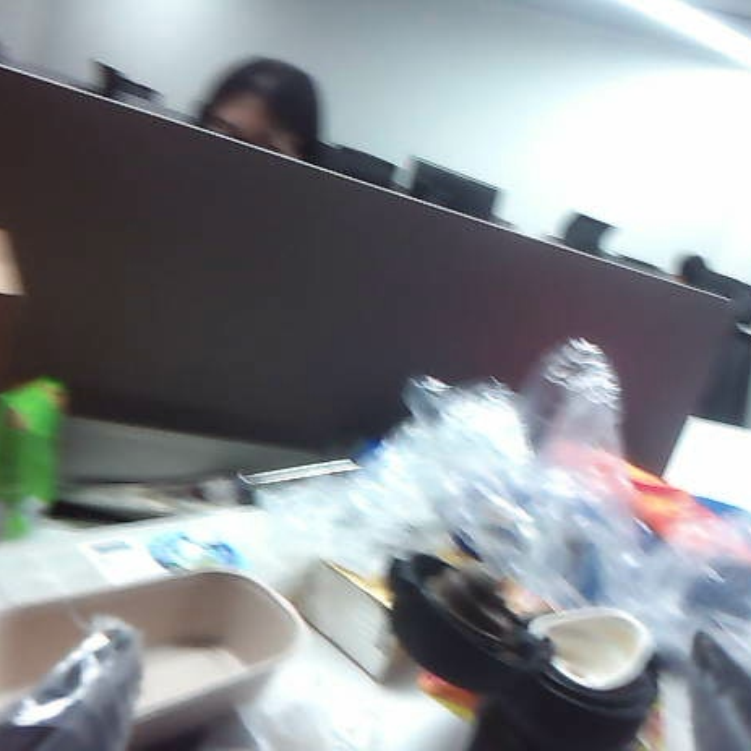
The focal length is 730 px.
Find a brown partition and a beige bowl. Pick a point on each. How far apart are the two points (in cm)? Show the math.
Brown partition: pixel (333, 299), depth ≈ 77.6 cm
Beige bowl: pixel (203, 662), depth ≈ 50.5 cm
Offset in the image plane ≈ 27.4 cm
Depth offset = 77.6 - 50.5 = 27.1 cm
Total distance = √(offset in the image plane² + depth offset²) = √(27.4² + 27.1²) = 38.5 cm
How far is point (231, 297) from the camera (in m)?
0.735
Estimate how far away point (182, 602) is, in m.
0.507
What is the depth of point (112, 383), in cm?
71.4
